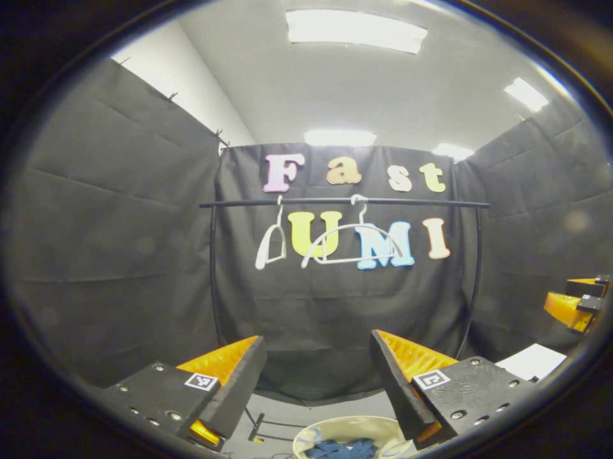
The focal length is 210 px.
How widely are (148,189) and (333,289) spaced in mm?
1107

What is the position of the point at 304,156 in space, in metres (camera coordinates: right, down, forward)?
(-0.014, -0.545, 1.263)

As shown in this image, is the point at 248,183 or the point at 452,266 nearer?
the point at 452,266

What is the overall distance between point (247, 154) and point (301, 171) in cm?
44.2

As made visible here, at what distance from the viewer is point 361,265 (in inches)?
39.73

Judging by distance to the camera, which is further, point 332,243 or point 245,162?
point 245,162

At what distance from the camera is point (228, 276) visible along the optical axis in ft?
3.600

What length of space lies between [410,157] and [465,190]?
444mm

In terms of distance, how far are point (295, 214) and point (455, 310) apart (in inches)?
44.35

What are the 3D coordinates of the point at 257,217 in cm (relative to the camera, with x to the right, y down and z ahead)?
(-29.0, -8.0, 118.6)

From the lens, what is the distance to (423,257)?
966 mm

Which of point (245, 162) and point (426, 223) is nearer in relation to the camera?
point (426, 223)

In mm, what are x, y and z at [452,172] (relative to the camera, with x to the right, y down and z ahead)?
(938, -428, 1027)

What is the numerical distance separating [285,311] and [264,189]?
830 mm

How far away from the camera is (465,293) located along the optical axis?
2.781ft

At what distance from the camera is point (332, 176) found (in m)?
1.211

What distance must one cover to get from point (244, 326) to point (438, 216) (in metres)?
1.330

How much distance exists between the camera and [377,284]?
0.971 metres

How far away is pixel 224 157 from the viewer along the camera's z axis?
4.274ft

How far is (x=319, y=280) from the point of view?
3.358ft

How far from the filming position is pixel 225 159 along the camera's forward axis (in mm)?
1299
